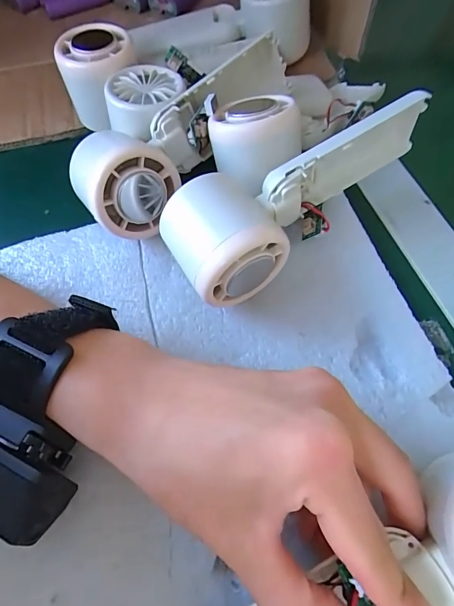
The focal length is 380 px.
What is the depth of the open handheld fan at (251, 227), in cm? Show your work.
Edge pixels: (175, 260), (430, 94)
Real span ≈ 18.1 cm
Apparent span = √((430 − 175)² + (260 − 94)²) = 304 px
Depth = focal length × real span ÷ apparent span = 380 × 18.1 ÷ 304 = 22.6 cm
